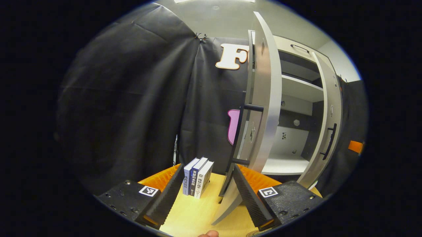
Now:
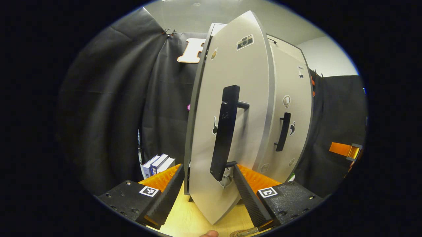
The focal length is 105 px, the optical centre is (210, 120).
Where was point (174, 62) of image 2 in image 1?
[213, 67]
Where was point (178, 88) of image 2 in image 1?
[218, 93]
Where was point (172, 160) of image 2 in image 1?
[212, 163]
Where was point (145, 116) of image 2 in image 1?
[184, 119]
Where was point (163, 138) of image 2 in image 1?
[200, 141]
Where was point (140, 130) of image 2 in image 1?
[179, 133]
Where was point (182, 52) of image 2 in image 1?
[219, 58]
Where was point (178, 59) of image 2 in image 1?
[217, 64]
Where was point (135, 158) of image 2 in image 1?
[169, 159]
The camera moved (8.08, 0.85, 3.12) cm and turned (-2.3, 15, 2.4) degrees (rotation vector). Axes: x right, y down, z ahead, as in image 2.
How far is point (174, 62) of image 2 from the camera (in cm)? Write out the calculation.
In image 1: (213, 67)
Lens distortion: too large to triangulate
Depth: about 63.2 cm
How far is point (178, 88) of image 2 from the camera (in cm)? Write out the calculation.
In image 1: (218, 93)
Lens distortion: too large to triangulate
Depth: about 65.9 cm
